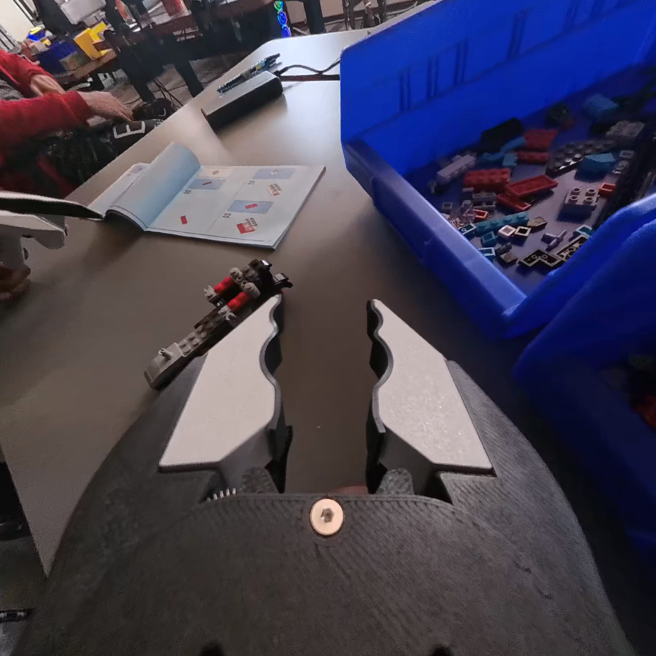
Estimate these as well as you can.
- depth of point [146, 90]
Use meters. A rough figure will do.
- 1.98 meters
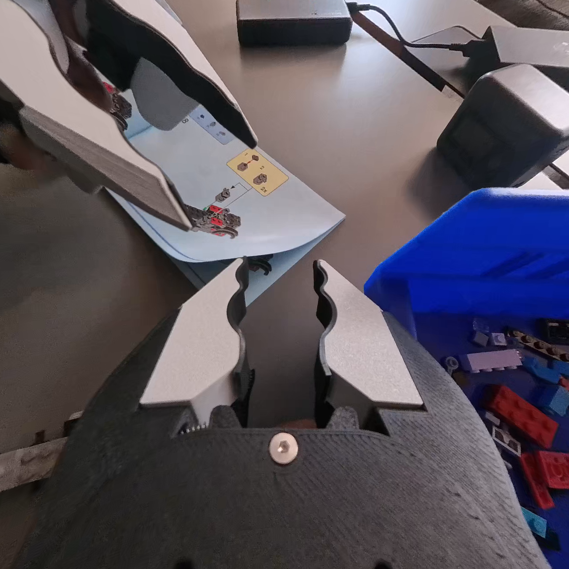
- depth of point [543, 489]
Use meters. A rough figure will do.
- 0.13 meters
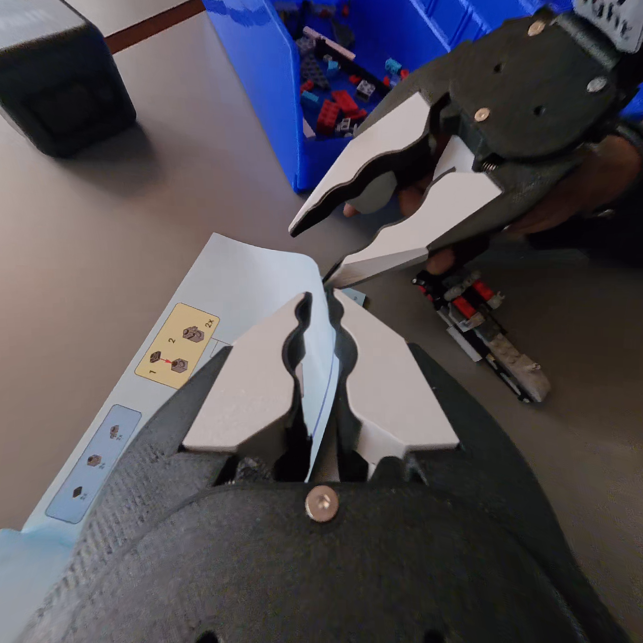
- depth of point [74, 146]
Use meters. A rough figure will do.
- 0.20 meters
